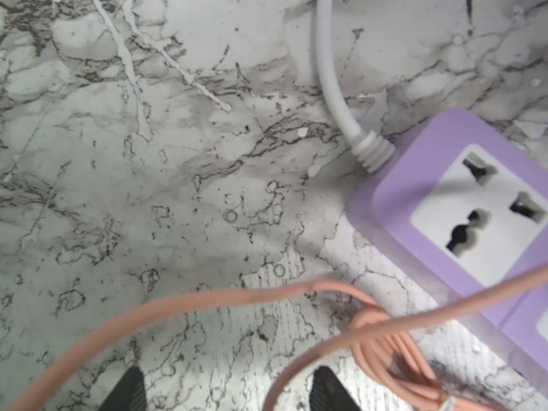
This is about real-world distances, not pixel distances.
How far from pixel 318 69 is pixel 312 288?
89mm

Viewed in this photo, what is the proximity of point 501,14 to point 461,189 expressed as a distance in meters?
0.09

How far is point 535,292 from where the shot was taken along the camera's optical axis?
119 millimetres

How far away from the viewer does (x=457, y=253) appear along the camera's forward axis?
117 millimetres

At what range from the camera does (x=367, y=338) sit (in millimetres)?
134

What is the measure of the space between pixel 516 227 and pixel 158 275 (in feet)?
0.43

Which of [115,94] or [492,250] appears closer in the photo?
[492,250]

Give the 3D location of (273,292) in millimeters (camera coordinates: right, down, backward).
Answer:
(-1, 35, -144)

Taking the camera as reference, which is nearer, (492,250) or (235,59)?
(492,250)

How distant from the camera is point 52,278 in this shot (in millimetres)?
138

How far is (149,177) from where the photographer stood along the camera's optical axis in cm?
14.3

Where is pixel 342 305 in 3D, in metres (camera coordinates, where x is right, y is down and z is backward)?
(0.027, 0.039, -0.146)

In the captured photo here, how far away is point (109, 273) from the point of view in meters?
0.14

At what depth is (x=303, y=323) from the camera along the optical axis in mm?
145

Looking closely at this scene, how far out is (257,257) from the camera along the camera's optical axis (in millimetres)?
145

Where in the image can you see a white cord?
(325, 48)

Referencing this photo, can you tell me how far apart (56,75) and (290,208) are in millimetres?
125
